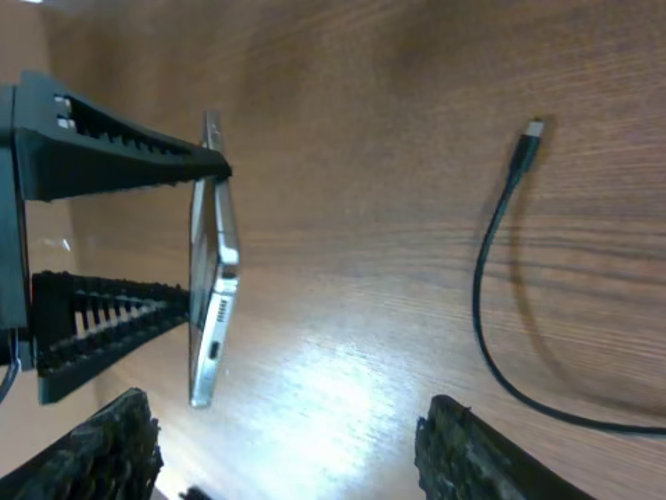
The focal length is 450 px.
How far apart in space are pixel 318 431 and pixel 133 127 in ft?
1.017

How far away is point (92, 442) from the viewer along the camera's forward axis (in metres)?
0.066

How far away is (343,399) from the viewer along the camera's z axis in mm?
364

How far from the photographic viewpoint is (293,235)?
377 mm

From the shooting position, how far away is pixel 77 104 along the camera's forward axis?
157 millimetres

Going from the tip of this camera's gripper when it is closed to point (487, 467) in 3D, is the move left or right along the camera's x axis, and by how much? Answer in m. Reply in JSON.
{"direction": "right", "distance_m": 0.032}

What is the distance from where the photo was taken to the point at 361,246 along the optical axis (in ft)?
1.080

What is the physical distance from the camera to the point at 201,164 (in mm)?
170

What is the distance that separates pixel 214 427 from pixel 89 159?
46.0cm

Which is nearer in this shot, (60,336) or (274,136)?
(60,336)

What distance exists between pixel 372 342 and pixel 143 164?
231 millimetres

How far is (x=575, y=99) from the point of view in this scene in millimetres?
227

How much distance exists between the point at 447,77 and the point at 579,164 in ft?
0.289

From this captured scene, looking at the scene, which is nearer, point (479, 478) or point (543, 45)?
point (479, 478)

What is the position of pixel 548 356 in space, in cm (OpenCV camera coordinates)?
(11.5, 5.7, 25.3)

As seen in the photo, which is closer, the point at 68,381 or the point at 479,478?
the point at 479,478

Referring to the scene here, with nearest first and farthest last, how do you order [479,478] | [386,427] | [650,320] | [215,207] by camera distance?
1. [479,478]
2. [215,207]
3. [650,320]
4. [386,427]

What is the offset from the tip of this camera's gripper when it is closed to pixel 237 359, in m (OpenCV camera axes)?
(-0.091, 0.079, 0.368)

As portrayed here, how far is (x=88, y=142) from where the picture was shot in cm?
13.1

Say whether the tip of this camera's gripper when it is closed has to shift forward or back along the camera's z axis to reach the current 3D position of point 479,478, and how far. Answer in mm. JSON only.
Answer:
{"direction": "back", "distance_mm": 23}

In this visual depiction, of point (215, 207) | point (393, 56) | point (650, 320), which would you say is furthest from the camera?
point (393, 56)

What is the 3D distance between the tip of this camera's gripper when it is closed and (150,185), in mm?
98

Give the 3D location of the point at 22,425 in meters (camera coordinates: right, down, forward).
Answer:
(-0.542, 0.308, 0.736)

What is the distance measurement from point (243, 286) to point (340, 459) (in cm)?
17.7

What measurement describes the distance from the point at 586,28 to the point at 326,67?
0.166 meters

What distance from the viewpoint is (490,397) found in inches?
10.98

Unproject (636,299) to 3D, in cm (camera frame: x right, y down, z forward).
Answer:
(14.1, 2.3, 22.3)
